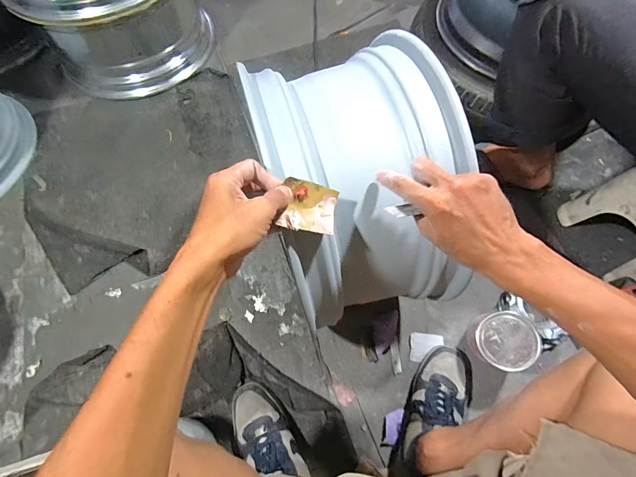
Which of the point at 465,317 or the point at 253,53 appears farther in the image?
the point at 253,53

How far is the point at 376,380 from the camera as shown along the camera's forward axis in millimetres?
682

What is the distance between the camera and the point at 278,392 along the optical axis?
65.8cm

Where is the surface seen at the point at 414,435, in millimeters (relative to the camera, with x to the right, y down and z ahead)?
(167, 339, 578)

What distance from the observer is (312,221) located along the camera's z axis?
35.9cm

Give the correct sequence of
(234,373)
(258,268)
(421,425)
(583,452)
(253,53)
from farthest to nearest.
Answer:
(253,53)
(258,268)
(234,373)
(421,425)
(583,452)

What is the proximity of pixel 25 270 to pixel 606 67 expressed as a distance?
1.185 metres

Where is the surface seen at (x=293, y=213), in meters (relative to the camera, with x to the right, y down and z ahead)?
(-0.026, -0.027, 0.356)

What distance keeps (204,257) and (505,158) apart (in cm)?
80.7

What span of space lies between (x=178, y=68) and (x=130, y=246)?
605 mm

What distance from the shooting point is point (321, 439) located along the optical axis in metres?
0.629

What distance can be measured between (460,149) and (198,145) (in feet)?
2.356

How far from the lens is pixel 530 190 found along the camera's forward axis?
2.658 feet

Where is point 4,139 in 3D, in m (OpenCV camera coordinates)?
(-0.821, -0.259, 0.870)

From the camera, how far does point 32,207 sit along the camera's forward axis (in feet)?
2.728

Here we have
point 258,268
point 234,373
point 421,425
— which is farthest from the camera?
point 258,268

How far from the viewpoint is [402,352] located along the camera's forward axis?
0.702 m

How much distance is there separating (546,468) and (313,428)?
0.385 meters

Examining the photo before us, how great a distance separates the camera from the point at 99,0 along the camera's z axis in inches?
31.98

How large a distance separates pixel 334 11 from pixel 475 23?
0.538 metres

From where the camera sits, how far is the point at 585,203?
74.8 centimetres

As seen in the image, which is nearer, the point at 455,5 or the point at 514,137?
the point at 514,137

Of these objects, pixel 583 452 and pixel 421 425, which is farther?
pixel 421 425
